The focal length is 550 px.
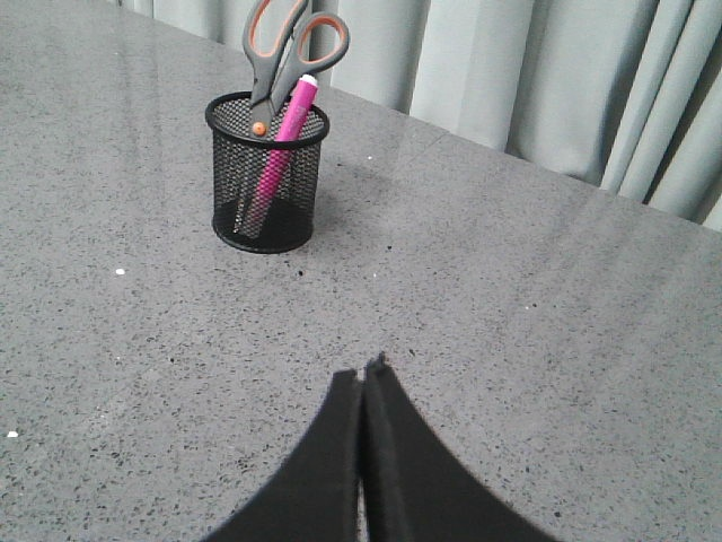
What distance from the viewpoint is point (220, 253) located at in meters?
0.419

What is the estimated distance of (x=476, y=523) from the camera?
0.062m

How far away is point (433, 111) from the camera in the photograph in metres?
0.681

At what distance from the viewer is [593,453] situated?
1.081ft

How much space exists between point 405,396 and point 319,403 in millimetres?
236

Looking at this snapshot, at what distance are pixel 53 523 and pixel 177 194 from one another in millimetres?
282

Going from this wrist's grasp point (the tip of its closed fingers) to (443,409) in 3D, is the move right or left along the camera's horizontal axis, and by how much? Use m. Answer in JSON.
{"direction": "right", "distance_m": 0.047}

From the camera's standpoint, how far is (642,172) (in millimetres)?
617

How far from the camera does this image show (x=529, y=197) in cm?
57.5

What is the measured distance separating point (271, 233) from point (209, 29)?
50.1cm

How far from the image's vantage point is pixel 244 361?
0.339 metres

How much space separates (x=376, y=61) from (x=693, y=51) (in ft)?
1.118

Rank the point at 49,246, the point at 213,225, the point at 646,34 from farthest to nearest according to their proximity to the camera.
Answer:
the point at 646,34 > the point at 213,225 > the point at 49,246

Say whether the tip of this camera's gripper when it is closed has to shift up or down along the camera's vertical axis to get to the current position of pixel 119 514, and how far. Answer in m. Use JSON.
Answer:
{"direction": "down", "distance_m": 0.085}

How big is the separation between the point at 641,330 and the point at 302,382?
269 millimetres

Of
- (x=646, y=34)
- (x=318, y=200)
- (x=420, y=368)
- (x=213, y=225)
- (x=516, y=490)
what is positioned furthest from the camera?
(x=646, y=34)

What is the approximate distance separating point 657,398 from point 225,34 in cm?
71.2

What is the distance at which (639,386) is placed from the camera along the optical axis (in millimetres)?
380

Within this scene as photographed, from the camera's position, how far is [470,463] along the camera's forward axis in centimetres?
31.0

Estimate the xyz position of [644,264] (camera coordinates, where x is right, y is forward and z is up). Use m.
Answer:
(0.254, 0.507, -0.005)

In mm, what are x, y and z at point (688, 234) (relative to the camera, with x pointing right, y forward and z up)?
(329, 568, 26)

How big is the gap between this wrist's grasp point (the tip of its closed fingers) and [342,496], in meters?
0.048

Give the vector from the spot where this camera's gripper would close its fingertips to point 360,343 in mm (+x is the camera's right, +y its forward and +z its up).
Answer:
(-4, 251, -25)

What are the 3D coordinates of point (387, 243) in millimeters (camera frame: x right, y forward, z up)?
(19, 467, 14)

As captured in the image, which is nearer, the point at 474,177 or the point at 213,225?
the point at 213,225

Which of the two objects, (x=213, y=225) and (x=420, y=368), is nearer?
(x=420, y=368)

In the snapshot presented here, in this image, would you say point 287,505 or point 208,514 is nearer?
point 287,505
